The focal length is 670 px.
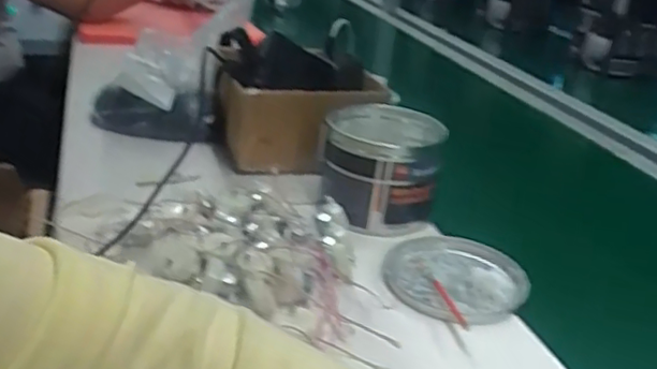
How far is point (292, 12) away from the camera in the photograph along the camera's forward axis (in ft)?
5.201

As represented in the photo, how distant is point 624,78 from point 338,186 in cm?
106.6

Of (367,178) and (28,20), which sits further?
(28,20)

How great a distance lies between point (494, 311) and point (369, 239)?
6.16 inches

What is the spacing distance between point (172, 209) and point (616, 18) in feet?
3.814

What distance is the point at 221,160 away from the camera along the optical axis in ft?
2.652

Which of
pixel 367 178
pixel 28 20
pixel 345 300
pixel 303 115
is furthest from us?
pixel 28 20

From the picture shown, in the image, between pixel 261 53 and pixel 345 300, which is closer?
pixel 345 300

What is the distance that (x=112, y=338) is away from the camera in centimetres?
28.4

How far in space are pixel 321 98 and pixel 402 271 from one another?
0.232 meters

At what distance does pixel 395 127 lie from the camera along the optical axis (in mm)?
778

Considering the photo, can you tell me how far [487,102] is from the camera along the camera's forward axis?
1.390 meters

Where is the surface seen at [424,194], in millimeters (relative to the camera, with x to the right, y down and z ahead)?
(98, 10, 685)

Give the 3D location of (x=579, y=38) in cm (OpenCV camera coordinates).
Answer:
(59.8, -35.0, 160.0)

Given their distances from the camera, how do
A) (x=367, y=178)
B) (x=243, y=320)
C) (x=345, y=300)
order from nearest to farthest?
(x=243, y=320)
(x=345, y=300)
(x=367, y=178)

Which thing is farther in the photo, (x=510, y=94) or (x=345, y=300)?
(x=510, y=94)

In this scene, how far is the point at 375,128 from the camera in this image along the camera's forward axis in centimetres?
77.8

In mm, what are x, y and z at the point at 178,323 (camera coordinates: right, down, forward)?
(-67, 62, 299)

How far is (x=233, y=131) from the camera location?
79.6cm

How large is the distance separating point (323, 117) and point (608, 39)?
971 mm

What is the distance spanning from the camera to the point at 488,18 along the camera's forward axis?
1.816 meters

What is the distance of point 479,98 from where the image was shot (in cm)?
141.1

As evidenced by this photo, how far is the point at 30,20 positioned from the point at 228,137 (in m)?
0.966
